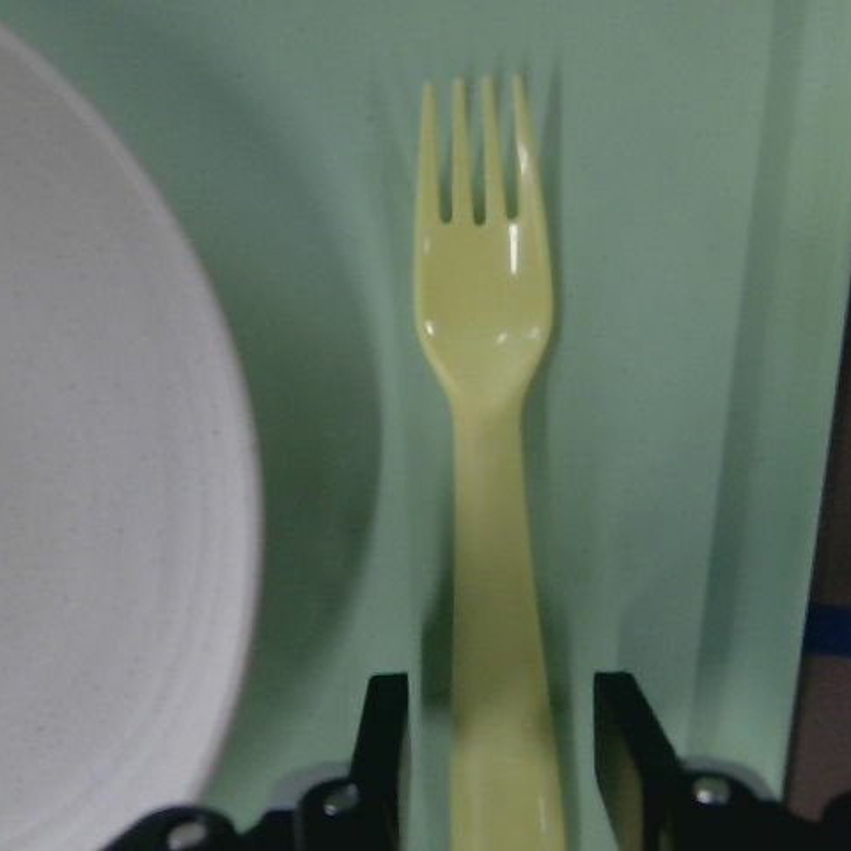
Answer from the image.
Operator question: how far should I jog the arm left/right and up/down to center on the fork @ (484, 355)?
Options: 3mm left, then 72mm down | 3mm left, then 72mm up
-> 3mm left, then 72mm up
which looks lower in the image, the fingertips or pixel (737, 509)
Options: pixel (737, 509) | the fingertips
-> the fingertips
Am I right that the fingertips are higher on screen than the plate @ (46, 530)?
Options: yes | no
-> no
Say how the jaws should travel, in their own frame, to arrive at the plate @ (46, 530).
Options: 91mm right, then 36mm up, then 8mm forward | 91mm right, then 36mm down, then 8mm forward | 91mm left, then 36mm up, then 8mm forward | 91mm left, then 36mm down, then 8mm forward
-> 91mm left, then 36mm up, then 8mm forward
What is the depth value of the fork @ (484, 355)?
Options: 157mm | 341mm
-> 157mm
